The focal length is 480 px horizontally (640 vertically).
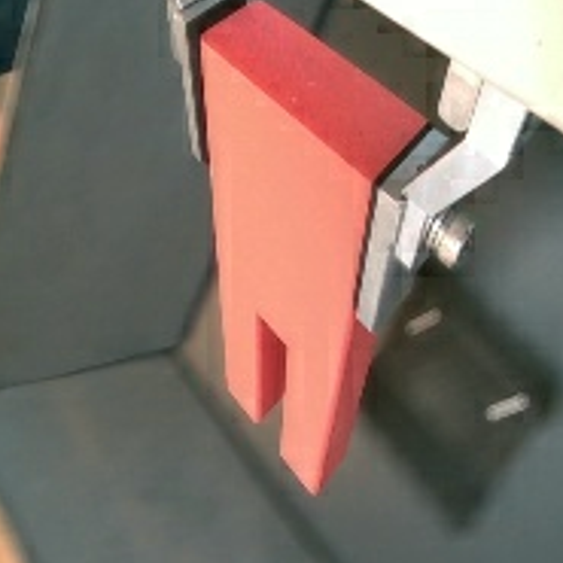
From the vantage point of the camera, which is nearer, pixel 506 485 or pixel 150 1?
pixel 506 485

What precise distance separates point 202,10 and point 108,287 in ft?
1.297

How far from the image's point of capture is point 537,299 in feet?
1.135

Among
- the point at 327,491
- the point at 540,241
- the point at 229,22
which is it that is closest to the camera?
the point at 229,22

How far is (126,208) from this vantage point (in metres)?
0.458

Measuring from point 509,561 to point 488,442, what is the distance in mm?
72

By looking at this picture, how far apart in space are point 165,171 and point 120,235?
0.069 m

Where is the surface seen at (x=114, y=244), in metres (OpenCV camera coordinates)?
(-0.167, -0.027, 0.471)

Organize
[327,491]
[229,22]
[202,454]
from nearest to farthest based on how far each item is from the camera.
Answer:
[229,22] → [327,491] → [202,454]

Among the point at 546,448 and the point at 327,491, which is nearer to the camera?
the point at 546,448

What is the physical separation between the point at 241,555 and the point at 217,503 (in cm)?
4.4

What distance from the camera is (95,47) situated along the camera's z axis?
0.405 metres

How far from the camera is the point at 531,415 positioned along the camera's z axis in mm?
345

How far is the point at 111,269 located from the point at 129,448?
0.461ft

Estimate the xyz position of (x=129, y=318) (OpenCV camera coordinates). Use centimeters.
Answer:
(-16.2, 2.9, 50.2)

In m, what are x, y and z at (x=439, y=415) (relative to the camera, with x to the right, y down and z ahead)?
(0.126, 0.080, 0.377)

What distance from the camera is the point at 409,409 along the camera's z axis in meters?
0.386

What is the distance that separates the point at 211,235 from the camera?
1.564 ft

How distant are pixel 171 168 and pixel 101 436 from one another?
22.3cm

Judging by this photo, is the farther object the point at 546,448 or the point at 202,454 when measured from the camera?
the point at 202,454

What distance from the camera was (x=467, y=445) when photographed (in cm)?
36.8

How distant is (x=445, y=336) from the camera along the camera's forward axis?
37.2cm

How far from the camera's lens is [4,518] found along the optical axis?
456 mm
